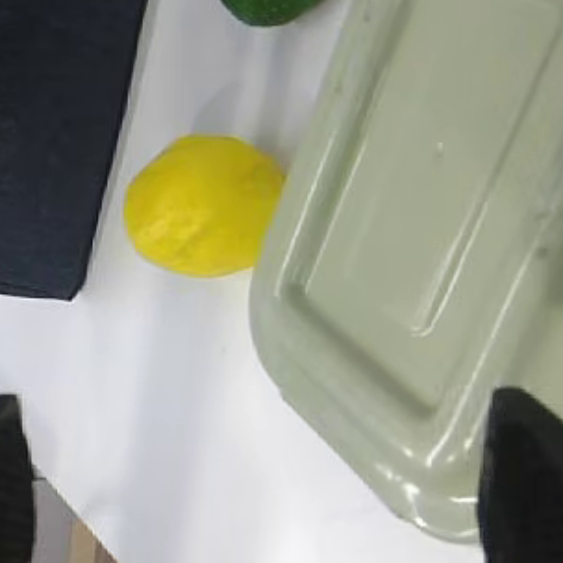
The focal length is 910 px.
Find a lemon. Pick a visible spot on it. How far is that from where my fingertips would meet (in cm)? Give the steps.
Where the fingertips would meet: at (249, 452), depth ≈ 12.1 cm
Lemon: at (199, 212), depth ≈ 29.4 cm
Ahead = object depth - fingertip depth = 29.4 - 12.1 = 17.3 cm
Right of the fingertips ≈ -1.8 cm
Down from the fingertips ≈ -4.2 cm
Distance = sqrt(ahead^2 + right^2 + down^2) = sqrt(17.3^2 + (-1.8)^2 + (-4.2)^2) = 17.9 cm
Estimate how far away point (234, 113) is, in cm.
34.9
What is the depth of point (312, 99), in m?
0.313
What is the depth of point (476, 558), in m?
0.241
